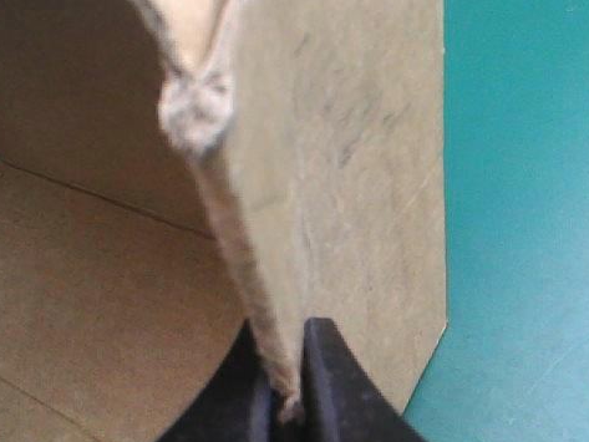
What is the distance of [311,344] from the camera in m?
0.105

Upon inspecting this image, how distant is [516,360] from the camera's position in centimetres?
22.2

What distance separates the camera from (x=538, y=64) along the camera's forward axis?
11.30 inches

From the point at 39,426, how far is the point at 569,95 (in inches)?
10.34

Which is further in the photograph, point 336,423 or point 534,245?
point 534,245

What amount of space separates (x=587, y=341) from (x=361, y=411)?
163 millimetres

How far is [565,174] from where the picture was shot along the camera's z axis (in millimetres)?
254

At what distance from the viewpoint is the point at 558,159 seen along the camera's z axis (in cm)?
25.9

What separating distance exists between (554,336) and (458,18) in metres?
0.173

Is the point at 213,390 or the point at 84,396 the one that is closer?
the point at 213,390

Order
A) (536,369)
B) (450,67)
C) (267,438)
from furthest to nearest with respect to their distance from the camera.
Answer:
(450,67) > (536,369) > (267,438)

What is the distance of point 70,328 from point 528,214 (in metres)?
0.197

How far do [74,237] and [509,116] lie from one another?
0.207 m

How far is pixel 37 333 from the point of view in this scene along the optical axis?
0.268m

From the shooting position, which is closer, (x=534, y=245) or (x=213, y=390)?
(x=213, y=390)

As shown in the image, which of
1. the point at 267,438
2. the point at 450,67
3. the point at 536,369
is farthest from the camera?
the point at 450,67

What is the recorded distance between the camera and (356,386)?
9.3 centimetres

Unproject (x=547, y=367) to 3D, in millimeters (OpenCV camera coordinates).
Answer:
(87, 51, 218)

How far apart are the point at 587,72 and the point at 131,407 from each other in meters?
0.242

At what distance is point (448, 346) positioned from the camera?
23.1cm

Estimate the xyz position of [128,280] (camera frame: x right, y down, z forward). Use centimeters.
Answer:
(-7.3, 2.6, 27.1)

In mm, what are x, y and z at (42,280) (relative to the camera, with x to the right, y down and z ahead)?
(-114, 27, 279)

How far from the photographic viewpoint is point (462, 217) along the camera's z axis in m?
0.257
